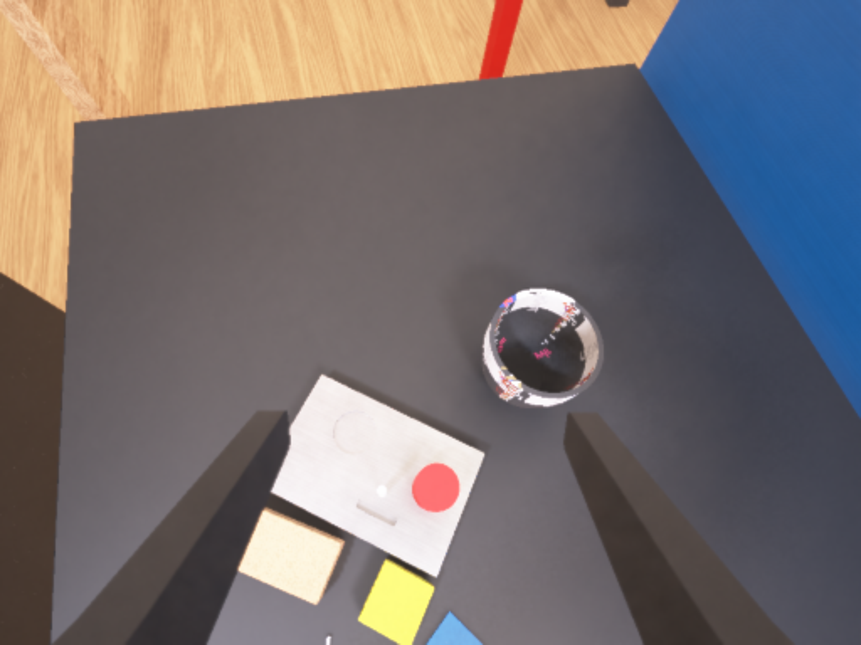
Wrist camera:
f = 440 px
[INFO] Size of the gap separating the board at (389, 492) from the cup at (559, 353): 0.05m
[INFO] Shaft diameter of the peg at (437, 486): 0.03m
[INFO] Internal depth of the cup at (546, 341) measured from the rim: 0.08m
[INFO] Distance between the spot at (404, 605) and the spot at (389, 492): 0.08m
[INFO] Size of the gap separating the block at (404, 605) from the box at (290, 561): 0.03m
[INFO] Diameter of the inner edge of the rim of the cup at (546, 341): 0.08m
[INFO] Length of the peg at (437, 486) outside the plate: 0.03m
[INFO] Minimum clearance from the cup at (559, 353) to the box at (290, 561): 0.17m
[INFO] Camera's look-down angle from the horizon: 66°
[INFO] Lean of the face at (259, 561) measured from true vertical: 90°
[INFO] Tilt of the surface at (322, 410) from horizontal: 0°
